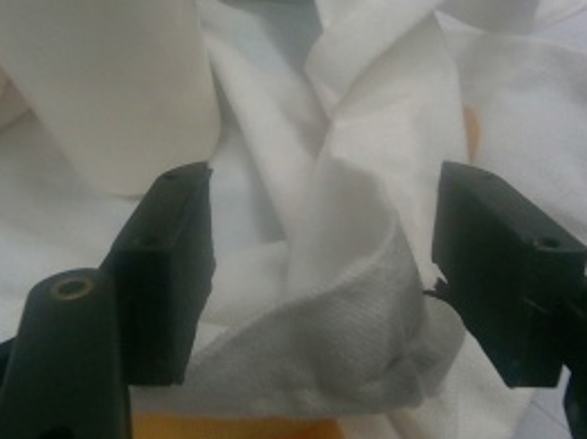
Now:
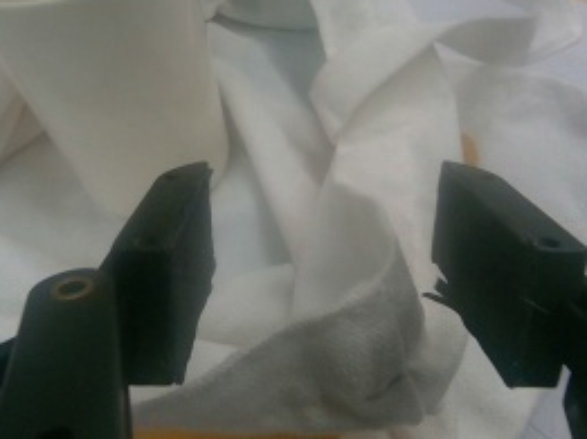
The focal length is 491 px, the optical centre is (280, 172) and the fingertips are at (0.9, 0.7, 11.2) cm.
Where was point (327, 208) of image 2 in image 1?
[323, 183]
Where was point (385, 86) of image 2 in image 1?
[384, 57]
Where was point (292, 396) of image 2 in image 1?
[285, 379]
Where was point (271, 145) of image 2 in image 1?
[265, 120]
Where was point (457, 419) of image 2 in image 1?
[457, 398]
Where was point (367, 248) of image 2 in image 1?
[365, 224]
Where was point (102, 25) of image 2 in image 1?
out of view
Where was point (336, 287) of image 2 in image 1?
[331, 264]
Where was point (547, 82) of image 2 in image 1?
[552, 49]
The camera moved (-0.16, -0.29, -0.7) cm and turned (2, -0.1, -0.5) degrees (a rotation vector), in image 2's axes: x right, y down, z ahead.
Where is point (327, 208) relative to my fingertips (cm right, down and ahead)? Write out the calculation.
In image 1: (323, 183)
Lens distortion: small
With the camera's turn undone = (323, 183) rotated by (-2, 0.1, 0.5) degrees = (324, 201)
Disparity in y = 201 - 208 = -7 px, too small to triangulate
Depth by eye ≈ 15.7 cm
Right of the camera = (x - centre x) × depth / focal length = (327 - 280) × 15.7 / 491 = 1.5 cm
Down from the camera = (y - centre y) × depth / focal length = (208 - 172) × 15.7 / 491 = 1.2 cm
Offset = (right, down, depth) - fingertips = (1.5, 1.2, 15.7) - (0.9, 0.7, 11.2) = (0.6, 0.5, 4.5) cm
Between the fingers? no
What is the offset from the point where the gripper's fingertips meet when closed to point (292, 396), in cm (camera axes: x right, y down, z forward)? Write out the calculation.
In image 1: (285, 379)
Lens distortion: small
With the camera's turn undone = (285, 379) rotated by (-2, 0.1, 0.5) degrees = (284, 400)
Disparity in x = 284 - 292 = -8 px, too small to triangulate
Depth by eye ≈ 9.7 cm
Right of the camera = (x - centre x) × depth / focal length = (292 - 280) × 9.7 / 491 = 0.2 cm
Down from the camera = (y - centre y) × depth / focal length = (396 - 172) × 9.7 / 491 = 4.4 cm
Offset = (right, down, depth) - fingertips = (0.2, 4.4, 9.7) - (0.9, 0.7, 11.2) = (-0.7, 3.7, -1.5) cm
Between the fingers? no
